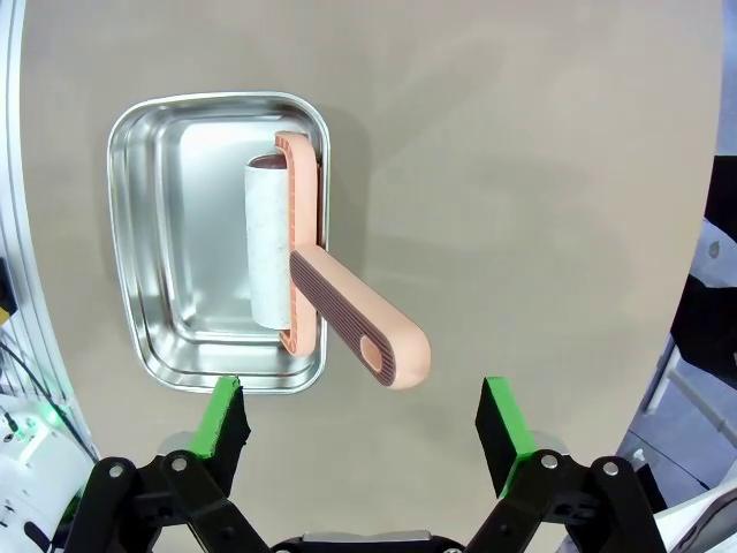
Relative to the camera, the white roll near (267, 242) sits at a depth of 9 inches.
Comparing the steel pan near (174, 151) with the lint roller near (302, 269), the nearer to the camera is the lint roller.
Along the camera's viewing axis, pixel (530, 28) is 9 inches out.
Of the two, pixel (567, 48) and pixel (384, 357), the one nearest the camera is pixel (384, 357).
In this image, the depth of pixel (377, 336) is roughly 6 inches.
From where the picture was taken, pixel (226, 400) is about 5 inches away.
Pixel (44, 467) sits 17 inches from the camera.
